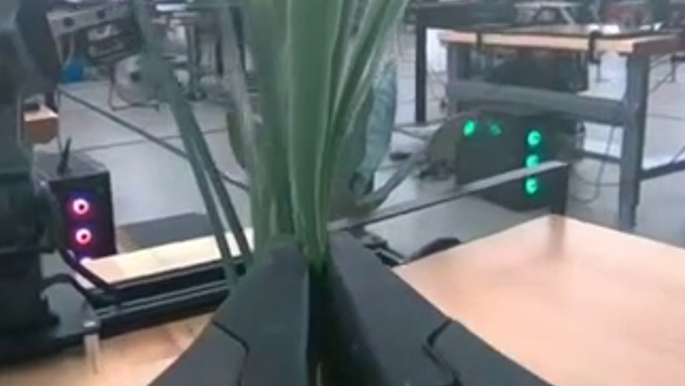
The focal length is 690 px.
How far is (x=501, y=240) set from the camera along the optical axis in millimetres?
412

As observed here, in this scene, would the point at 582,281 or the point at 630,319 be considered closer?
the point at 630,319

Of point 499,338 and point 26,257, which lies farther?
point 26,257

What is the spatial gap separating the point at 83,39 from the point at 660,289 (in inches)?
12.88

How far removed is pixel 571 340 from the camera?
0.31 metres

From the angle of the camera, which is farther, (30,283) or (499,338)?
(30,283)

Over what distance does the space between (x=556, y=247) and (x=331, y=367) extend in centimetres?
33.7

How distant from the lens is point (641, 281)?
14.29 inches

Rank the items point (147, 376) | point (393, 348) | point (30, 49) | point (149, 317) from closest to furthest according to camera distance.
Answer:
point (393, 348), point (30, 49), point (147, 376), point (149, 317)

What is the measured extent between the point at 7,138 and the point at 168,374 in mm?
551

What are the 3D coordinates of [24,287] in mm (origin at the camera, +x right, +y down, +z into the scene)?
(-265, 79, 548)

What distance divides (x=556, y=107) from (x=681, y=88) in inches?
27.06

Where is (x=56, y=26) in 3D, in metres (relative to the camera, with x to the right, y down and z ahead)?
(-0.162, -0.094, 0.368)

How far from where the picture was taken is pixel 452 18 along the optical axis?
3945 mm

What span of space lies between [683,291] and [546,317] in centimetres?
7.4

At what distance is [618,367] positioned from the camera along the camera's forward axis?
0.29 meters

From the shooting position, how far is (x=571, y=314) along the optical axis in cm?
32.9

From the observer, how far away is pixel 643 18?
11.309 feet

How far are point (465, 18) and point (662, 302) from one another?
12.325 feet

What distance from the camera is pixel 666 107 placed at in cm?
371.6

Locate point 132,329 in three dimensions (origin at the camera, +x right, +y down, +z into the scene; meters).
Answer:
(-0.188, 0.122, 0.603)

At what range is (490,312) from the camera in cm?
33.0

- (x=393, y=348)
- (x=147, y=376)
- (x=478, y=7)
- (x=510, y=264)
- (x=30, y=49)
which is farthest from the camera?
(x=478, y=7)
